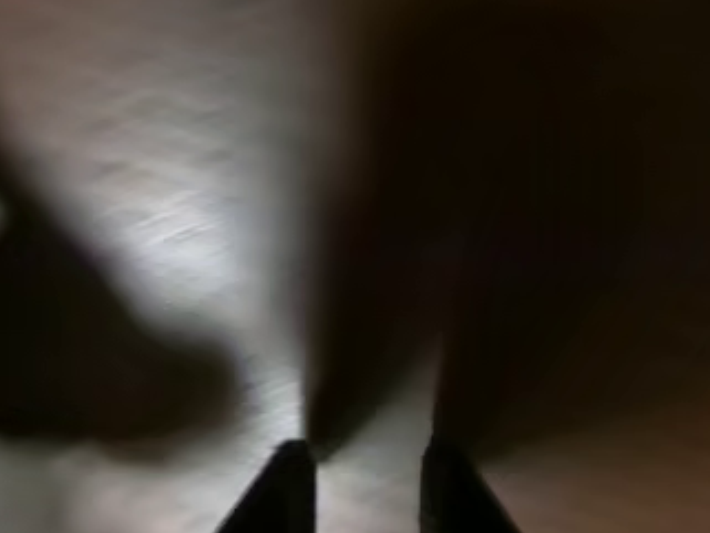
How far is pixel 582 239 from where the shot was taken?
88 millimetres

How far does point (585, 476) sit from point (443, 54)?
0.062m

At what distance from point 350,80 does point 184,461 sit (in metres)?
0.061

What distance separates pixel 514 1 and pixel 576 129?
0.016 m

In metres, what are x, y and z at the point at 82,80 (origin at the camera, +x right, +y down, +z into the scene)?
(-0.033, -0.023, 0.087)

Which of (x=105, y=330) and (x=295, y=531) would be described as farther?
(x=105, y=330)

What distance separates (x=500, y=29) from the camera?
0.261 feet

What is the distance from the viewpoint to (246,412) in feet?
0.339

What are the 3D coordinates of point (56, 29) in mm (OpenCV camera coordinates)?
(-36, -28, 85)

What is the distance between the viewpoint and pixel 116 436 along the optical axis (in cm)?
10.7

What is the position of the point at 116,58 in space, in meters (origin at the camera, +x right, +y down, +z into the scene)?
(-0.029, -0.025, 0.086)

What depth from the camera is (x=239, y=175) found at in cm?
9.0

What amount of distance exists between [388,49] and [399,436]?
0.053 meters

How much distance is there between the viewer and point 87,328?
0.101m

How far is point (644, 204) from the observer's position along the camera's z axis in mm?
85

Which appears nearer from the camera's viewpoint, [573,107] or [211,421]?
[573,107]

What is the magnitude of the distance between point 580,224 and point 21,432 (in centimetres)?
8.5

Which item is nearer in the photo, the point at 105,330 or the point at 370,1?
the point at 370,1

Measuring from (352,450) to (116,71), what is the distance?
0.060 m

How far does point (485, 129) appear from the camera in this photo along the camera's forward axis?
84 mm

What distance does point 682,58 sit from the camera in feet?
0.258
